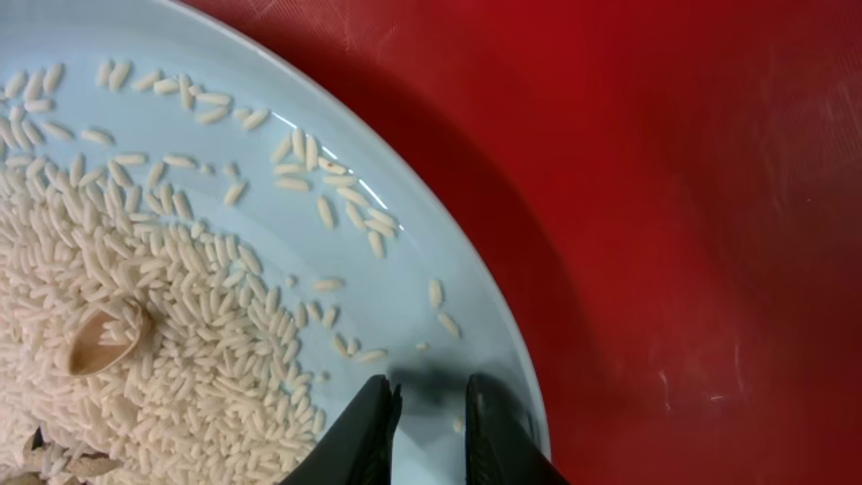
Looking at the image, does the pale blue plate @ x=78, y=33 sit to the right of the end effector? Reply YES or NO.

NO.

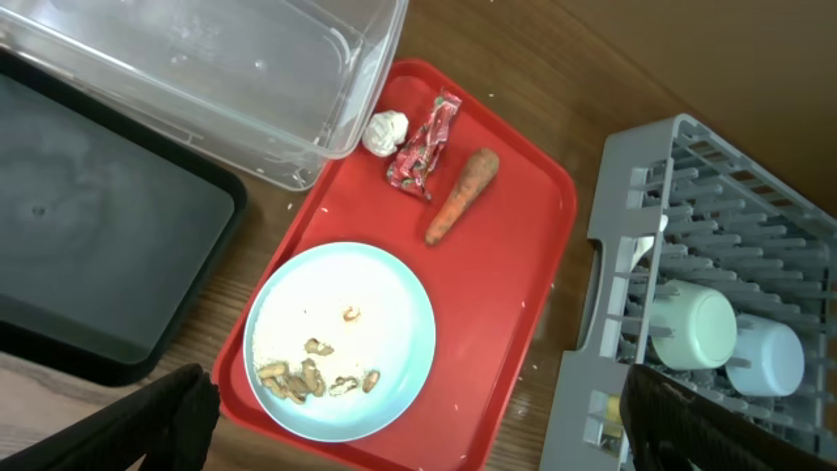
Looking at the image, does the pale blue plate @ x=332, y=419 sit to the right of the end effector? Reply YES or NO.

NO.

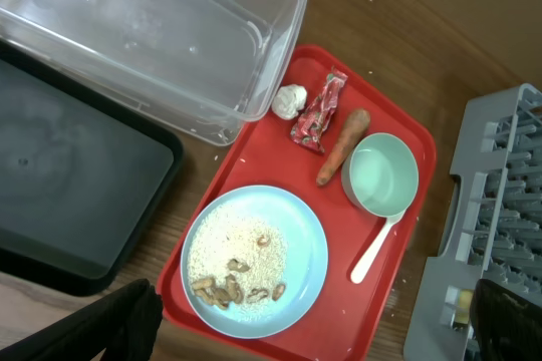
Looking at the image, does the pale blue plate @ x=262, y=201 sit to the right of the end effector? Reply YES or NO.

NO.

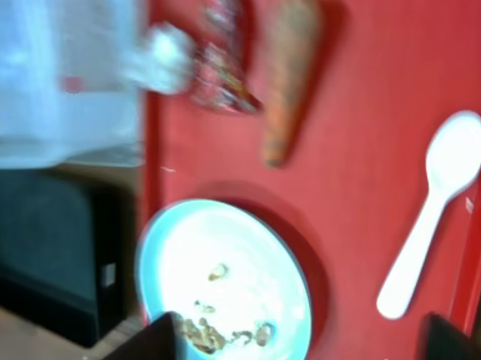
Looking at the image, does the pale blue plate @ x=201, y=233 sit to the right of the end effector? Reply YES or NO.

NO.

